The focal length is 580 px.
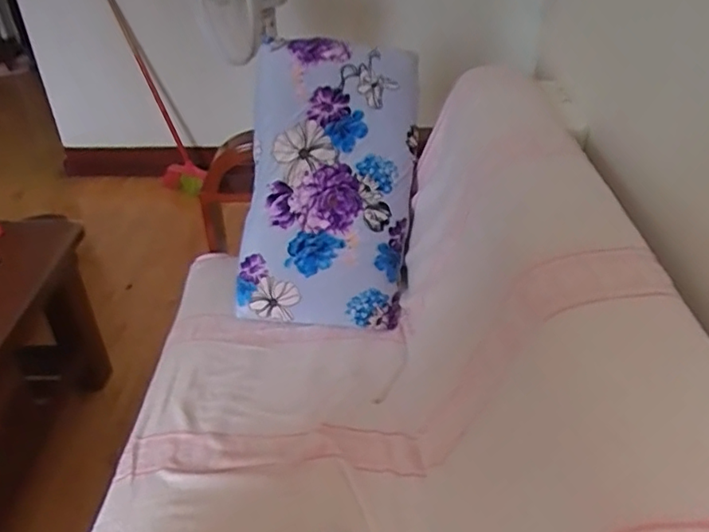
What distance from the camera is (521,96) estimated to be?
1045mm

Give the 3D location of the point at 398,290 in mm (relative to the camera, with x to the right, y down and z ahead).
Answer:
(99, 55, 1310)

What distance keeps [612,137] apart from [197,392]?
2.952ft

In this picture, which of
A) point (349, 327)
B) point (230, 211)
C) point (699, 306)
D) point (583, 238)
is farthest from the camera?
point (230, 211)

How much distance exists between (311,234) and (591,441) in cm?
77.2

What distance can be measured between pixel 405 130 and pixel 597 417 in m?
0.853

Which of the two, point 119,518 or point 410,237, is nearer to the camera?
point 119,518

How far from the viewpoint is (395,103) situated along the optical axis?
129.9 centimetres

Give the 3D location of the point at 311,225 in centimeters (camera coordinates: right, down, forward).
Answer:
(-9.4, -8.7, 125.9)

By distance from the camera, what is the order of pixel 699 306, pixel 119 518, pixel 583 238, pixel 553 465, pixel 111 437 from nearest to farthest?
1. pixel 553 465
2. pixel 583 238
3. pixel 119 518
4. pixel 699 306
5. pixel 111 437

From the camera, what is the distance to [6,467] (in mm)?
1093

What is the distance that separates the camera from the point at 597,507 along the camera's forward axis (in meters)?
0.590

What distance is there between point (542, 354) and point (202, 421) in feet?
2.131

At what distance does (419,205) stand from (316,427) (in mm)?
545

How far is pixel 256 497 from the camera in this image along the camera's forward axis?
929 mm

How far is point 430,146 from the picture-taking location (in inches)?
51.52

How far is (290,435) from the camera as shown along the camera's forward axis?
1025 mm

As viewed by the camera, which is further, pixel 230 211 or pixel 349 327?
pixel 230 211

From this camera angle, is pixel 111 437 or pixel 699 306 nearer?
pixel 699 306

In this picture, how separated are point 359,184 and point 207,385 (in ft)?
1.709

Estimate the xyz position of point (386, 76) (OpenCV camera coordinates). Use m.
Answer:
(0.071, -0.421, 1.292)

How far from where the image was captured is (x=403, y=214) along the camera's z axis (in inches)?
50.94

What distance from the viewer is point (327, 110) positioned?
1288mm
